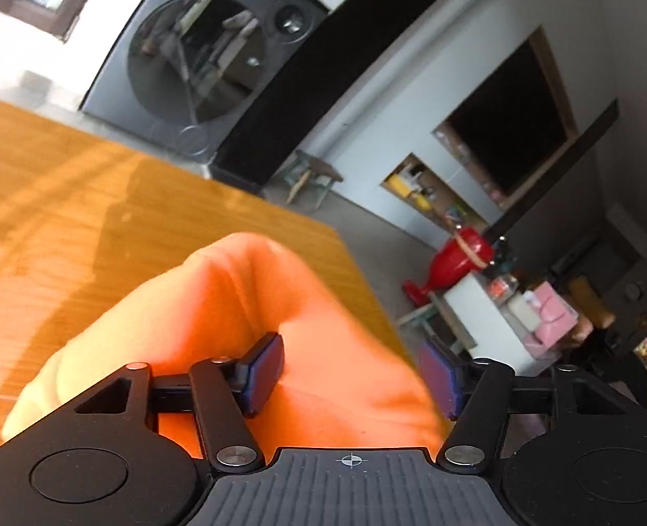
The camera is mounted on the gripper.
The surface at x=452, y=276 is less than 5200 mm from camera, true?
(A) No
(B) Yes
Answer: (B)
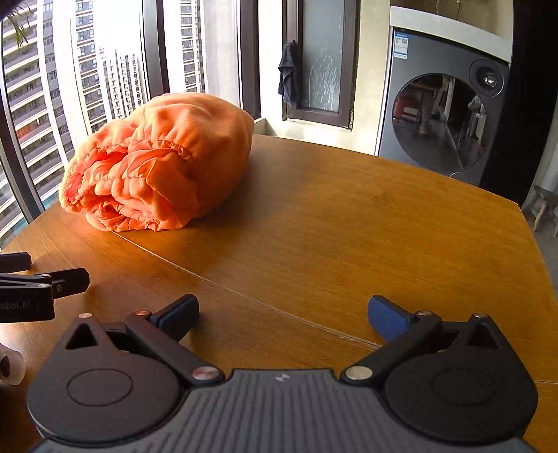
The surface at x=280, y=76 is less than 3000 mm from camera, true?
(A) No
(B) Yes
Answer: (B)
